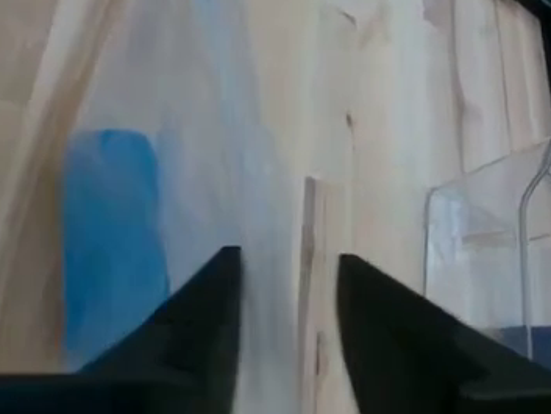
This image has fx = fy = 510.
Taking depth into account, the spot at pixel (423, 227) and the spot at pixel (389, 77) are 128 mm apart.
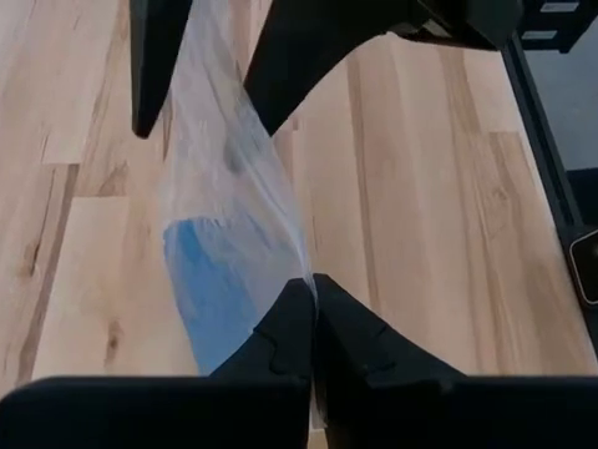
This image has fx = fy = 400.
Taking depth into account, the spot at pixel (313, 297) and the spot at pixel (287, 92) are 74 mm apart.
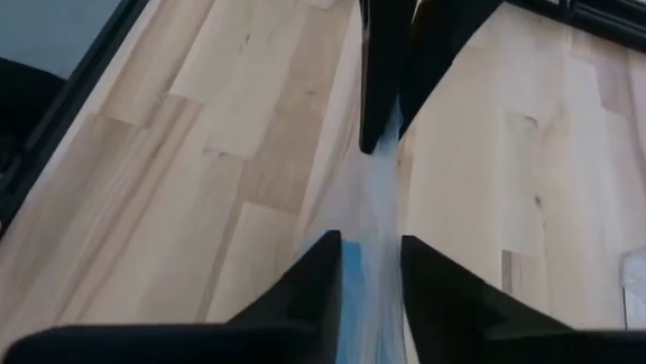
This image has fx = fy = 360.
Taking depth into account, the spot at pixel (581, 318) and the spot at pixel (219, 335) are 364 mm apart.
